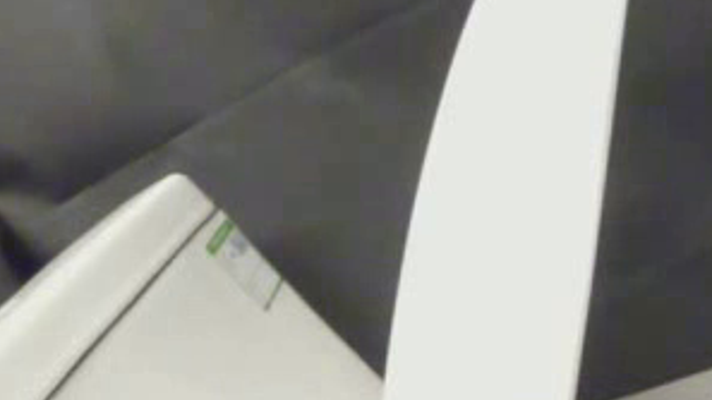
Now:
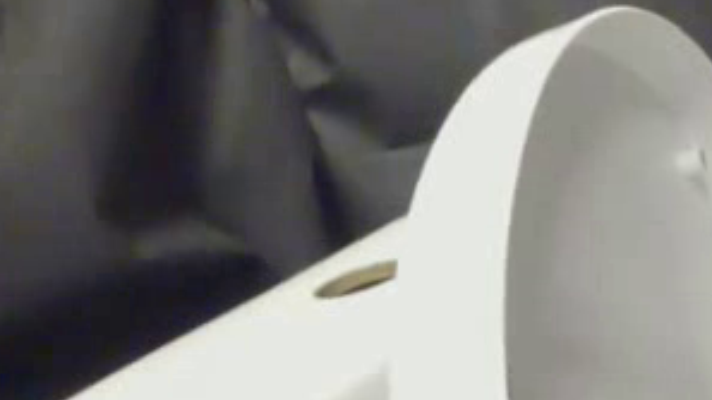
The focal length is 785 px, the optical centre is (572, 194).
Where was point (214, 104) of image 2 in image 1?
out of view
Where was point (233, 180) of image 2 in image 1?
out of view
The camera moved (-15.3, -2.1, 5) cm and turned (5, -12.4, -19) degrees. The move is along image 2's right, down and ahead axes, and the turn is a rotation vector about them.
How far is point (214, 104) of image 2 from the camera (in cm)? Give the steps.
Same point in image 1: out of view, so can't triangulate
Estimated depth ≈ 50.6 cm
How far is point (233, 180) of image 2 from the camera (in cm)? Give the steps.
Same point in image 1: out of view, so can't triangulate
Estimated depth ≈ 49.5 cm
